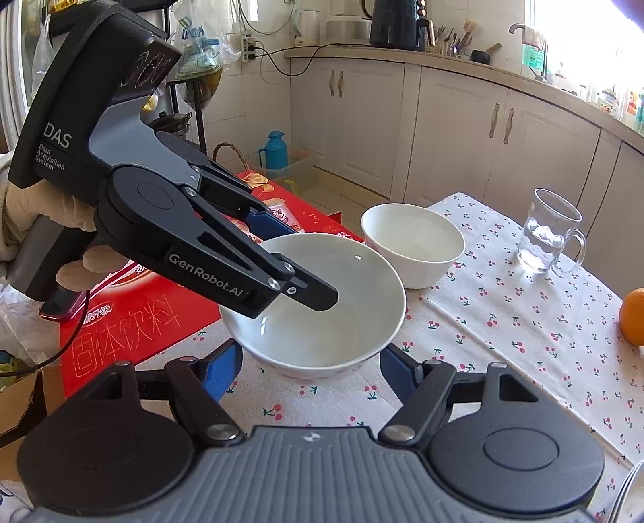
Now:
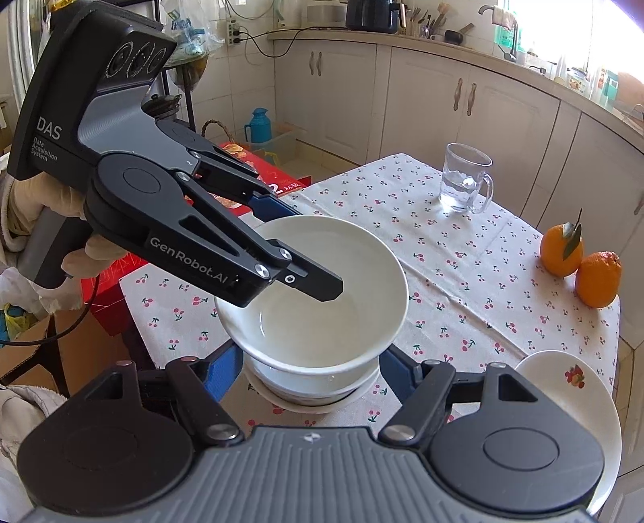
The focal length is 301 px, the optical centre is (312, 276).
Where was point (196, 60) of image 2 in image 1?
[209, 74]
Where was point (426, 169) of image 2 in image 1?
[493, 215]
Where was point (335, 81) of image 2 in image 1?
[358, 103]
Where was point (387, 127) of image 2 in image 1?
[415, 155]
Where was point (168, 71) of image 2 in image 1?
[177, 86]
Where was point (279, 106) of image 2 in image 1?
[295, 130]
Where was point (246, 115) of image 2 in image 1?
[261, 138]
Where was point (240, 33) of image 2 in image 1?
[255, 49]
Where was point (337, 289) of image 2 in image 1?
moved
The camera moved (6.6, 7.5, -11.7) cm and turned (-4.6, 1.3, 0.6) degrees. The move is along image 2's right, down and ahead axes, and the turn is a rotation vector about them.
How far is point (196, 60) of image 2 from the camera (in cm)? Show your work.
Match in image 1: (209, 74)
Lens distortion: too large to triangulate
Estimated depth ≈ 90.7 cm
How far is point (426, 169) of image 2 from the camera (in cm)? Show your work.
Match in image 1: (493, 215)
Lens distortion: too large to triangulate
Estimated depth ≈ 55.4 cm
